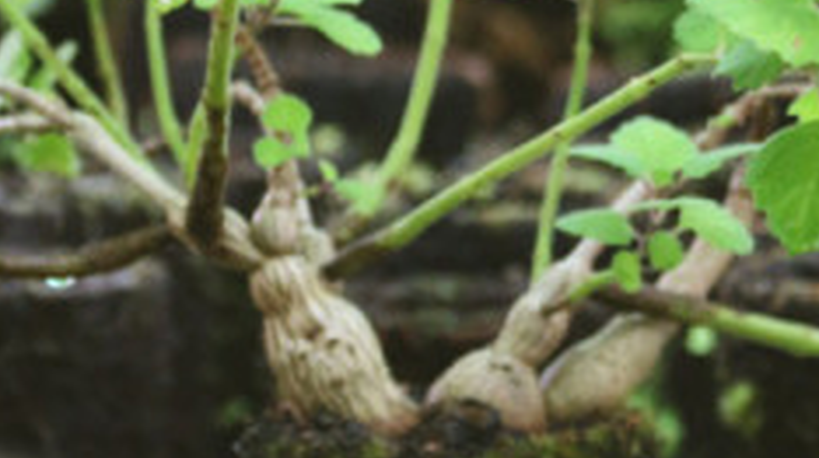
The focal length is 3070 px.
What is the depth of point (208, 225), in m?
0.729
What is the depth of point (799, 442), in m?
0.871
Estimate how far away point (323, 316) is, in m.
0.751
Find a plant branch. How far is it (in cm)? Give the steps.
Pixel: (509, 166)
Opposite edges: (334, 270), (708, 57)
Apparent size = √((708 − 334)² + (270 − 57)²) = 430 px
Actual size ≈ 10.2 cm
Depth = focal length × actual size ÷ apparent size = 3070 × 10.2 ÷ 430 = 72.8 cm
